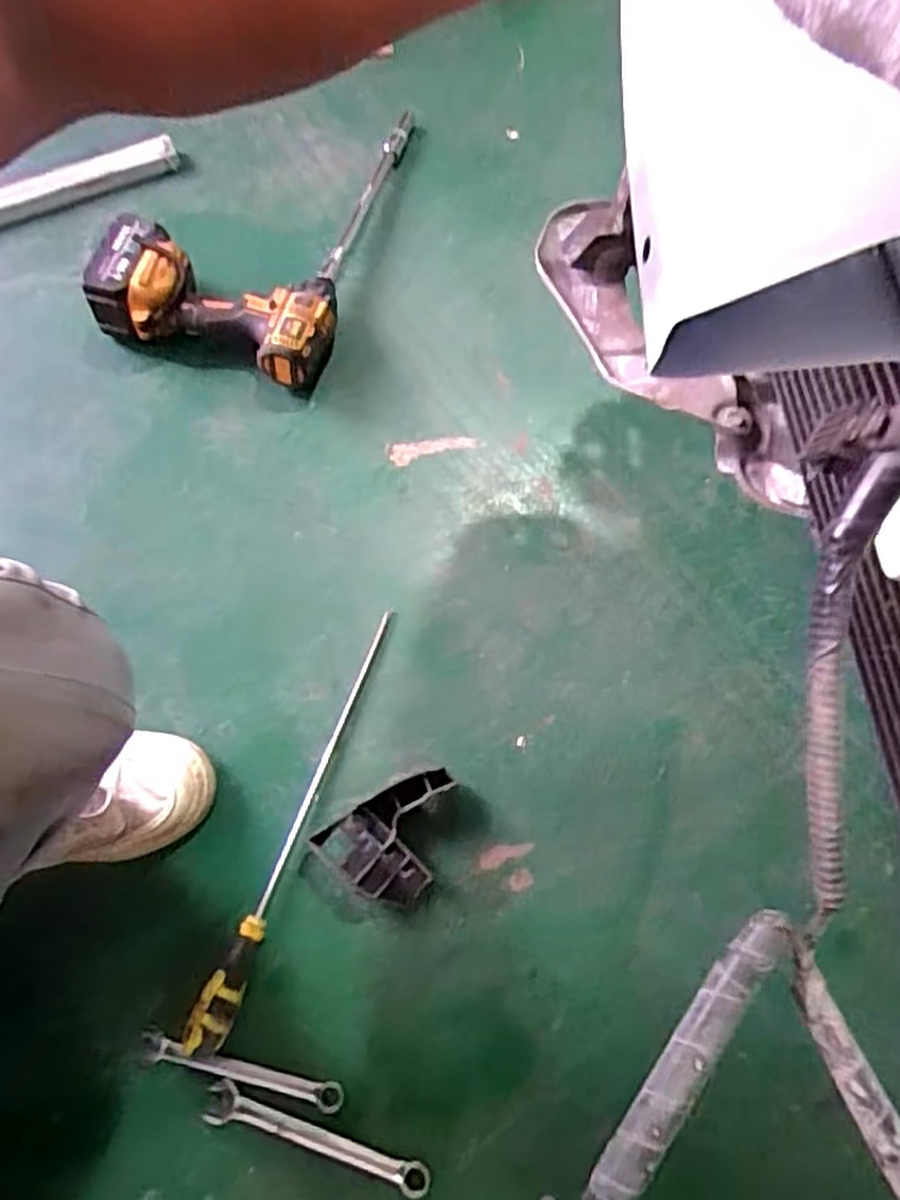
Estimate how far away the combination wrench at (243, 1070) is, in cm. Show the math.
Edges: (143, 1042), (343, 1102)
Real size parallel to the image plane ≈ 16.3 cm
Size in the image = √((343 − 143)² + (1102 − 1042)²) = 209 px
Focal length ≈ 760 px
Distance = focal length × real size / size in the image = 760 × 16.3 / 209 = 59.3 cm
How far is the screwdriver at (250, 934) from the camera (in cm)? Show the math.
Edges: (394, 616), (184, 1052)
Real size parallel to the image plane ≈ 41.5 cm
Size in the image = √((394 − 184)² + (1052 − 616)²) = 484 px
Distance = focal length × real size / size in the image = 760 × 41.5 / 484 = 65.2 cm
